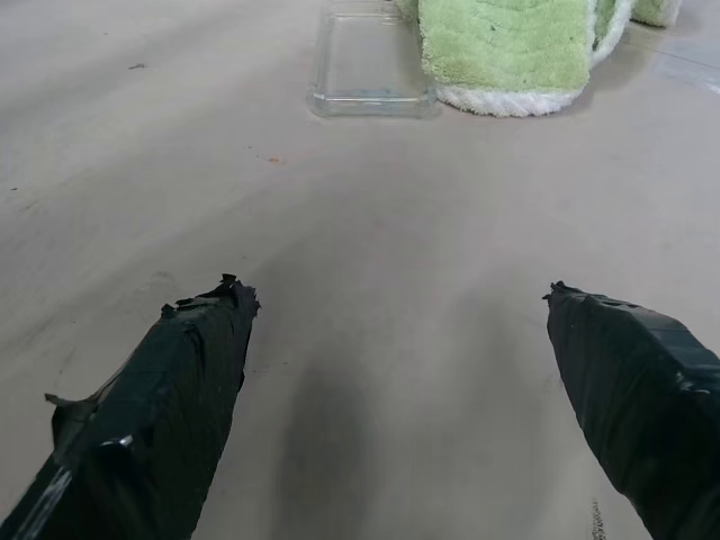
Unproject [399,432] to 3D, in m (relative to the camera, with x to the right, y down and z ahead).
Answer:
(0.012, 0.044, 0.119)

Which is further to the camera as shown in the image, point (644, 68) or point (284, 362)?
point (644, 68)

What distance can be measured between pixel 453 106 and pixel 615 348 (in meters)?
0.18

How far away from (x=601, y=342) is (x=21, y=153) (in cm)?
24.0

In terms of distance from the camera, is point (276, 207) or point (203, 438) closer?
point (203, 438)

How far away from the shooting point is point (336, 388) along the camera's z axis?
0.418 feet

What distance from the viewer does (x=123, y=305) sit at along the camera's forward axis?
14.8 centimetres

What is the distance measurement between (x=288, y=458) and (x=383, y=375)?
35 mm

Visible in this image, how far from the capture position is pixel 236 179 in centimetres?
19.1

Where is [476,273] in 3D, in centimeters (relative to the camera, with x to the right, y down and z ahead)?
(4.3, 0.2, 15.7)

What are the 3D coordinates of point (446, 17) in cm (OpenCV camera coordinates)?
(4.3, -11.8, 20.7)

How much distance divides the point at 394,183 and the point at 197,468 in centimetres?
14.5

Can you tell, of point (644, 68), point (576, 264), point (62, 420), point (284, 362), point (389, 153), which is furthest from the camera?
point (644, 68)

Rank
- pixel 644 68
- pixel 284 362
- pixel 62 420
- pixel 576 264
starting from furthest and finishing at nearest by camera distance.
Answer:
pixel 644 68 → pixel 576 264 → pixel 284 362 → pixel 62 420

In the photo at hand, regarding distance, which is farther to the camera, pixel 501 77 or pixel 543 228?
pixel 501 77

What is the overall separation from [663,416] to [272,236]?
13.4cm

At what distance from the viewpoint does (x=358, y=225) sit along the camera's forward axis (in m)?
0.17

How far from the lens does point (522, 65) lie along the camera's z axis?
0.22 m

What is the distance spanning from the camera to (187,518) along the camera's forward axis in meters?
0.07

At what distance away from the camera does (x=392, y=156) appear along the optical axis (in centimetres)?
20.3

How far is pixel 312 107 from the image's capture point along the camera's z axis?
231 mm

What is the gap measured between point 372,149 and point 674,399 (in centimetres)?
16.8

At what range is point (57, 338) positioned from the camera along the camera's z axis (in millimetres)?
140
